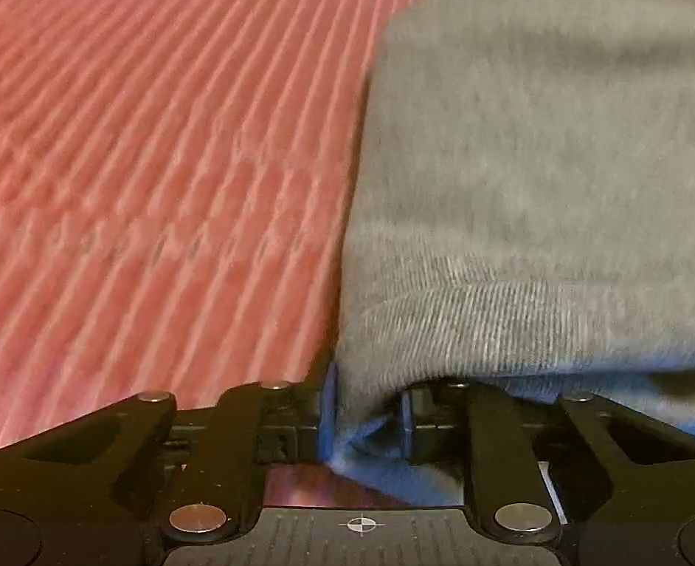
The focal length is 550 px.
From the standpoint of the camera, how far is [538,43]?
0.208 meters

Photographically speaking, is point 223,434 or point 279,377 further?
point 279,377

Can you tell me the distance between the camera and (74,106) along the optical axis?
0.678ft

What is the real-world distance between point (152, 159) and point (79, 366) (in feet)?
0.299

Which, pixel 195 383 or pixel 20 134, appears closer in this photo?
pixel 195 383

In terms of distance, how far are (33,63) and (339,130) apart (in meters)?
0.152

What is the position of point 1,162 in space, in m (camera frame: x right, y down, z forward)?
(-0.133, -0.043, 0.178)

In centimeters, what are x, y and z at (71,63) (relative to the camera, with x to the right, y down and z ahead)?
(-13.1, -9.9, 22.1)

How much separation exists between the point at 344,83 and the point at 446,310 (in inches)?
7.35

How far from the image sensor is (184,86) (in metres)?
0.235

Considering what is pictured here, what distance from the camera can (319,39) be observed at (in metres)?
0.293

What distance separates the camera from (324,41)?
0.962ft

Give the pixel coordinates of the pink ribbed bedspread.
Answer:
[63, 121]

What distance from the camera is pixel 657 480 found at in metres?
0.065

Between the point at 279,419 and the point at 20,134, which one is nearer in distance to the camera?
the point at 279,419

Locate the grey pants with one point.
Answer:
(639,180)

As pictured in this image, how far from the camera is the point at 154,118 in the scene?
0.217 meters

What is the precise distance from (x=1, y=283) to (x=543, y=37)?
0.749 ft

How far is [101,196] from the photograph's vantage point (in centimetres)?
18.5
